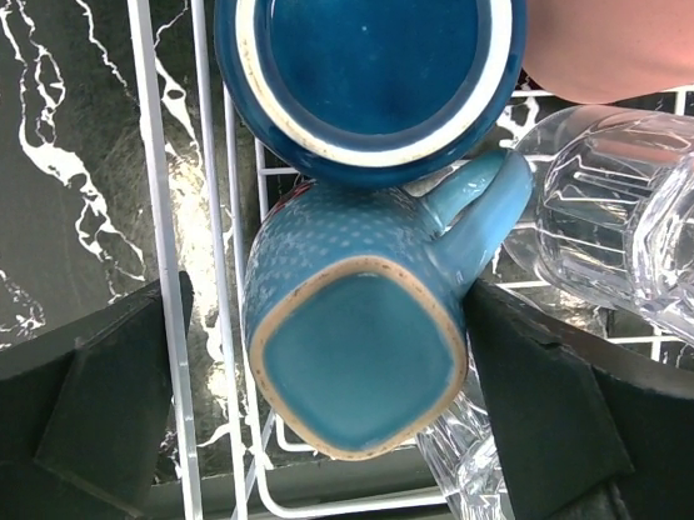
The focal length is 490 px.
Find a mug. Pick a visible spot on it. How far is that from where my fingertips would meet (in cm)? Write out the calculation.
Where the fingertips would meet: at (330, 287), depth ≈ 14.9 cm
Mug: at (358, 273), depth ≈ 12.2 cm
Forward = object depth - fingertip depth = 12.2 - 14.9 = -2.7 cm
Right of the fingertips ≈ 0.7 cm
Down from the fingertips ≈ -0.7 cm
Total distance = √(forward² + right² + down²) = √((-2.7)² + 0.7² + (-0.7)²) = 2.9 cm
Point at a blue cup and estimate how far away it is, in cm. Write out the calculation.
Pixel: (369, 35)
Edge pixels: (216, 53), (522, 53)
Apparent size = 522 - 216 = 306 px
Physical size ≈ 7.9 cm
Depth = focal length × physical size / apparent size = 490 × 7.9 / 306 = 12.7 cm
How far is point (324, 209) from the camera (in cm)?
14.4
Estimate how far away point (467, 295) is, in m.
0.147
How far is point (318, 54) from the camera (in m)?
0.125
